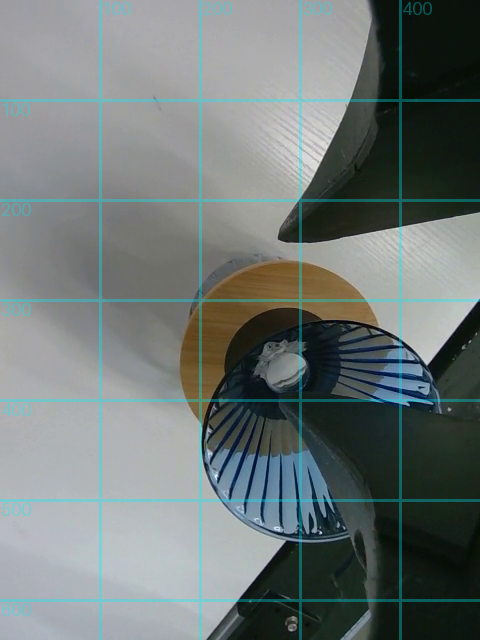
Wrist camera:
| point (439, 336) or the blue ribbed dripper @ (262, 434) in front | The blue ribbed dripper @ (262, 434) |
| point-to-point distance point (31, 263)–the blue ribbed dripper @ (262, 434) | 22.7 centimetres |
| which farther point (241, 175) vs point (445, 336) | Point (445, 336) |
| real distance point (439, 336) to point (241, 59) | 28.0 centimetres |
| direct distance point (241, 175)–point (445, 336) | 23.0 centimetres |
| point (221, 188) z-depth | 30.0 centimetres |
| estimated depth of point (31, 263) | 30.1 centimetres |
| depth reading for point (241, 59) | 27.8 centimetres |
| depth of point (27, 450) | 34.0 centimetres |
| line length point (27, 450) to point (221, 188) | 28.0 centimetres |
